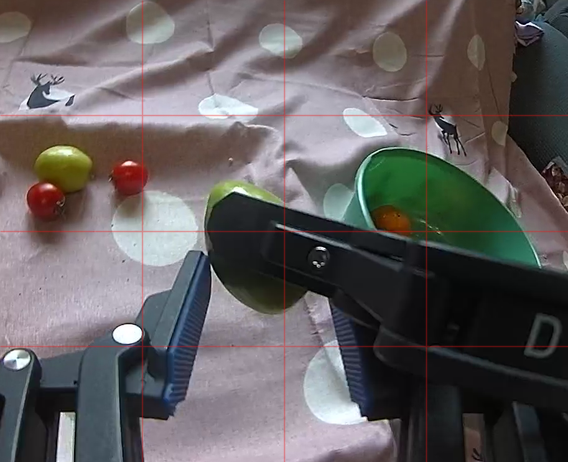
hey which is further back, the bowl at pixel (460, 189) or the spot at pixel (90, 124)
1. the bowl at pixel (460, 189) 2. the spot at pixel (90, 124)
1
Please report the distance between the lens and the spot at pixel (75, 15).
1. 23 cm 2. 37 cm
2
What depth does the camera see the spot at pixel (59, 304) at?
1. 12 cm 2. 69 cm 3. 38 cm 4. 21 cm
4
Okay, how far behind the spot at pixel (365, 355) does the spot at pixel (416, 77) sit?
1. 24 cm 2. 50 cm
2
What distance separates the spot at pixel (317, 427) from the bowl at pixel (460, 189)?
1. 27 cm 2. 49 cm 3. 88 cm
1
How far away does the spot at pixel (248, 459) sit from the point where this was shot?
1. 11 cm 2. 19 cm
2
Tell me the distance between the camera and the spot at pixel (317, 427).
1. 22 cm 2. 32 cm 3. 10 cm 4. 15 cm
1
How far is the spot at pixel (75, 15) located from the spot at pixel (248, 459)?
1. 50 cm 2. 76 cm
1
